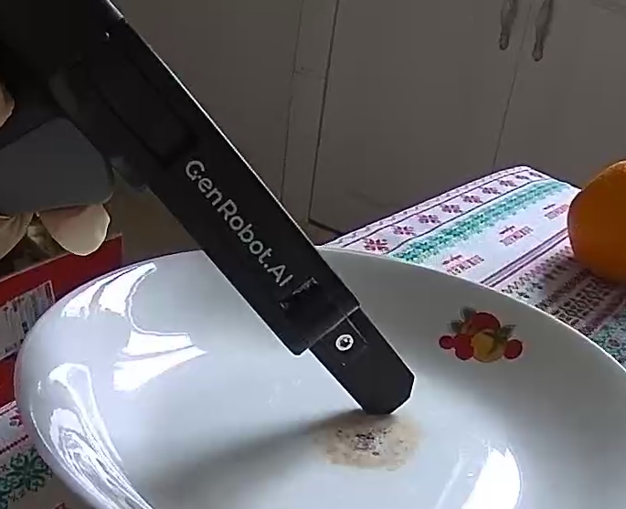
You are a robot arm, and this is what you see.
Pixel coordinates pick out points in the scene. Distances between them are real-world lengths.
1. How far does point (x=277, y=139) sit from point (x=428, y=33)?
433mm
2. Could you work out the distance between point (x=369, y=115) and point (x=389, y=264)?
1080mm
3. Quick sanity check: point (x=389, y=264) more than 510mm out from the camera? Write 1 for yes and 0 for no.
0
4. Not the pixel distance, the real one: how far is point (x=205, y=169) from point (x=75, y=221)?
65mm
5. Assess if point (x=75, y=221) is at a larger distance from the camera than point (x=277, y=139). Write 1 for yes and 0 for no.
0
